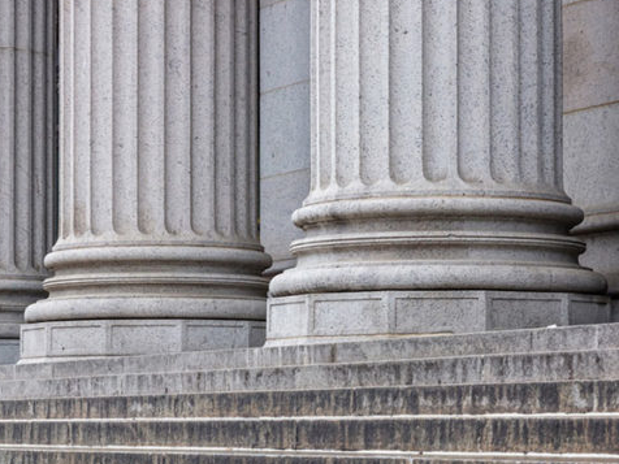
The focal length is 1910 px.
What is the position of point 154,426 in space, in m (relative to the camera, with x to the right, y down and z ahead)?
(-1.14, 1.43, 13.94)

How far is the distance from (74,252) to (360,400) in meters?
8.16

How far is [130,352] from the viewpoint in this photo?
19398 millimetres

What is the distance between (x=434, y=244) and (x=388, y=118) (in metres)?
1.12

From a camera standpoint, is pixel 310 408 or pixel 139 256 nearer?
pixel 310 408

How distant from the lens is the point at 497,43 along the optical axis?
15446 millimetres

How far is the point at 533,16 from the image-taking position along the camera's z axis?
51.1ft

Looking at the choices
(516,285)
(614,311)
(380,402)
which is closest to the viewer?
(380,402)

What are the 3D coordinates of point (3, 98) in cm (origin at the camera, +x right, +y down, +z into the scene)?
(-373, -163, 2319)

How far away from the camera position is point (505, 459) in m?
9.96

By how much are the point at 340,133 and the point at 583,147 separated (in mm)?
4771

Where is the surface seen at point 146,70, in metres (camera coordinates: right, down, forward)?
(-1.67, -1.65, 19.60)

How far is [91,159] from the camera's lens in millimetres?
19742

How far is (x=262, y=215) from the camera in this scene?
83.4 ft

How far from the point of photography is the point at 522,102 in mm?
15526

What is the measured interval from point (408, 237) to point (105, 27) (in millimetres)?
5785

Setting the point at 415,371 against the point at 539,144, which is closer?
the point at 415,371

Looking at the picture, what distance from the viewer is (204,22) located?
779 inches

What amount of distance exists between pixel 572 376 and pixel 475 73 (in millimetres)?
4708

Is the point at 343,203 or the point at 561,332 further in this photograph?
the point at 343,203

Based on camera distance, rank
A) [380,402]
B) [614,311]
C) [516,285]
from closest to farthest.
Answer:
[380,402]
[516,285]
[614,311]

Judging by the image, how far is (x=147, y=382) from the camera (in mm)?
15333

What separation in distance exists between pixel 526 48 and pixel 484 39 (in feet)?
1.27
